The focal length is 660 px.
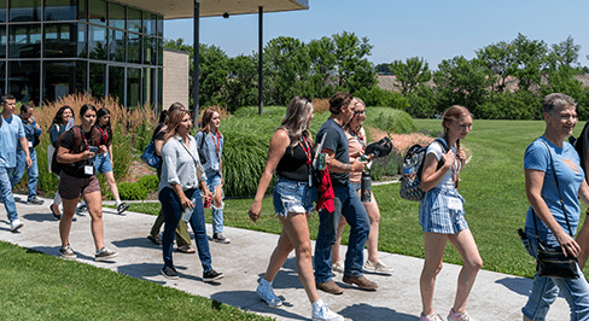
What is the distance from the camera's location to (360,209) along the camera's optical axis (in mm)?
6147

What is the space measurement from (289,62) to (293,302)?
5264cm

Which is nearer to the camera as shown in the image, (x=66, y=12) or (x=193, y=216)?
(x=193, y=216)

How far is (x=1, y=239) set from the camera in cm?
768

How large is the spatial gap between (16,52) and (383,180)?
44.2ft

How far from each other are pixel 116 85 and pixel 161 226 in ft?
53.0

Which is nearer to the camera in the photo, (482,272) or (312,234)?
(482,272)

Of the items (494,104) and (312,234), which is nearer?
(312,234)

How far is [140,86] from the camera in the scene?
81.5 feet

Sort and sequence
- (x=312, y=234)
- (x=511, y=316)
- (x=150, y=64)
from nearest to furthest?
(x=511, y=316) < (x=312, y=234) < (x=150, y=64)

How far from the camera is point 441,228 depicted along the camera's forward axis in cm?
498

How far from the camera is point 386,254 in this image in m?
7.74

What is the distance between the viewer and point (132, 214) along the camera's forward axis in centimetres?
977

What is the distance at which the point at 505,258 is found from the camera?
768cm

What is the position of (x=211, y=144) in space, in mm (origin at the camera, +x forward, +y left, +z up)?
(7719, 972, 190)

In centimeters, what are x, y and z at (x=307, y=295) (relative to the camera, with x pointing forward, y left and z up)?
(579, -10, -115)

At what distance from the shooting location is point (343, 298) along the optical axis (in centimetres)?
603

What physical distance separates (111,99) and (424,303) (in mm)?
10647

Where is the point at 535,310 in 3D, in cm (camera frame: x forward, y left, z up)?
(446, -151, -95)

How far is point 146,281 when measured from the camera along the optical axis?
6.19 meters

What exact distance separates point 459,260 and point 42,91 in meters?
16.9

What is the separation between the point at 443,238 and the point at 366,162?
1.37m

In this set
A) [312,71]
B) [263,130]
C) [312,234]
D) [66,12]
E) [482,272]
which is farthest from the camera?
[312,71]
